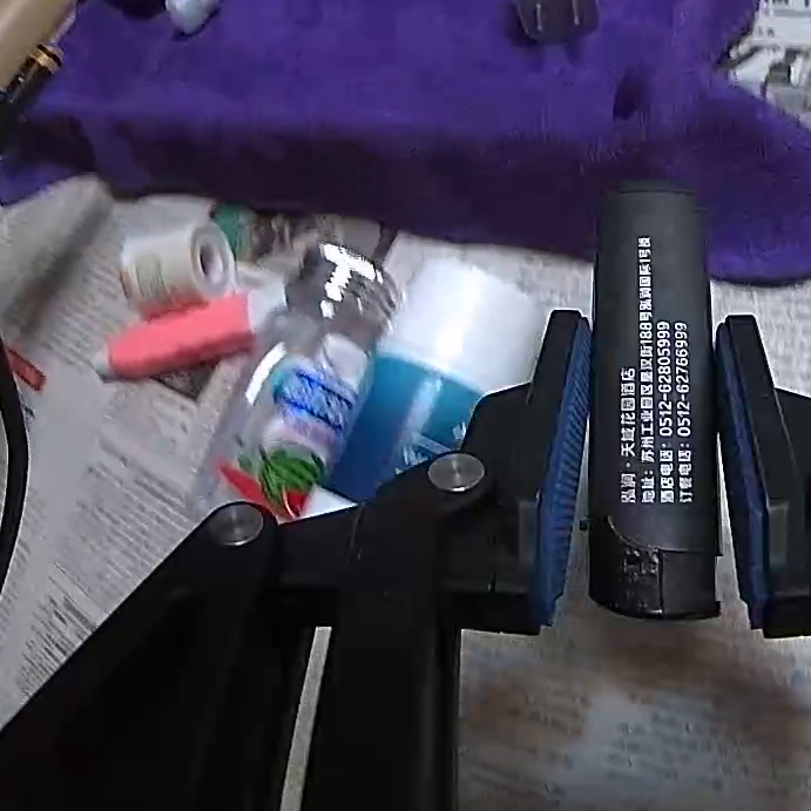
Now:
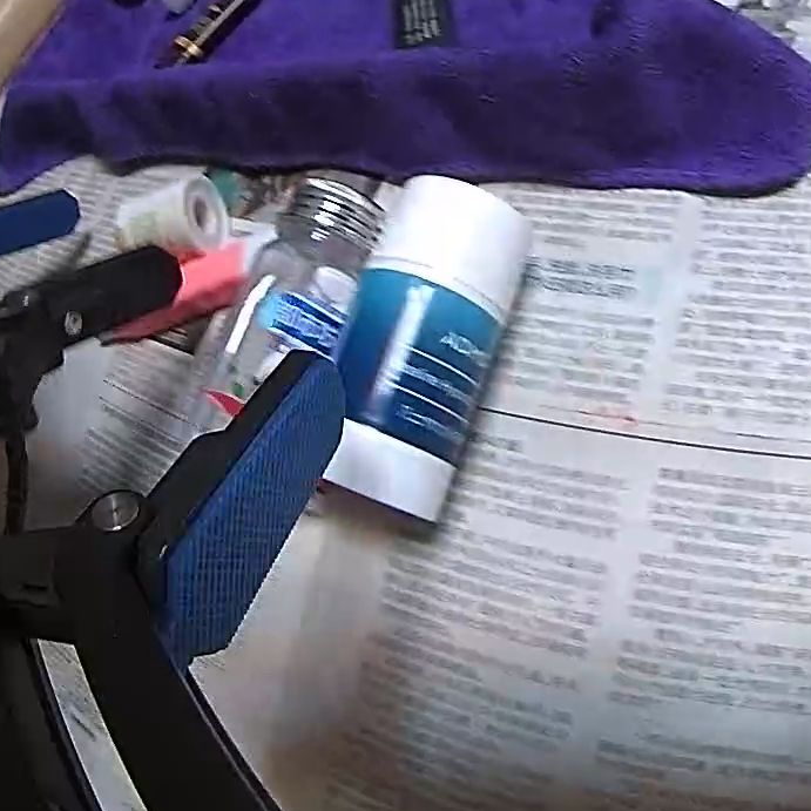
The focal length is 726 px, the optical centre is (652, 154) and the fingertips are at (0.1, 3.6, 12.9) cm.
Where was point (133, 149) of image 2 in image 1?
[138, 178]
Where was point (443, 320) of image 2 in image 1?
[452, 411]
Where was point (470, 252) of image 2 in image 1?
[482, 341]
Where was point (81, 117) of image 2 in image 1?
[86, 141]
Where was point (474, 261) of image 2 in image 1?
[487, 350]
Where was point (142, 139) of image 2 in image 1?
[148, 169]
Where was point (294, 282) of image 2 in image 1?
[301, 348]
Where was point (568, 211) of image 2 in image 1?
[583, 291]
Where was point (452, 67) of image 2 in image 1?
[467, 139]
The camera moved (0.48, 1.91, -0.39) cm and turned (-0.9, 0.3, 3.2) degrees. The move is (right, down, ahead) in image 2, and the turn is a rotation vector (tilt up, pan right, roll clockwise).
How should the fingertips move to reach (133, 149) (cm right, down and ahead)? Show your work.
Match in image 1: (138, 178)
Lens distortion: too large to triangulate
Estimated depth ≈ 23.7 cm
Right of the camera ≈ -20.9 cm
Down from the camera ≈ -0.2 cm
From the fingertips = (right, down, depth) - fingertips = (-20.9, -0.2, 23.7) - (0.1, 3.6, 12.9) = (-21.0, -3.8, 10.8) cm
Would the fingertips close on that exact spot? no
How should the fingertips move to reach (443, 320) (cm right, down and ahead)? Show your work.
Match in image 1: (452, 411)
Lens distortion: too large to triangulate
Estimated depth ≈ 14.7 cm
Right of the camera ≈ -4.5 cm
Down from the camera ≈ 3.5 cm
From the fingertips = (right, down, depth) - fingertips = (-4.5, 3.5, 14.7) - (0.1, 3.6, 12.9) = (-4.6, -0.1, 1.8) cm
Would the fingertips close on that exact spot? no
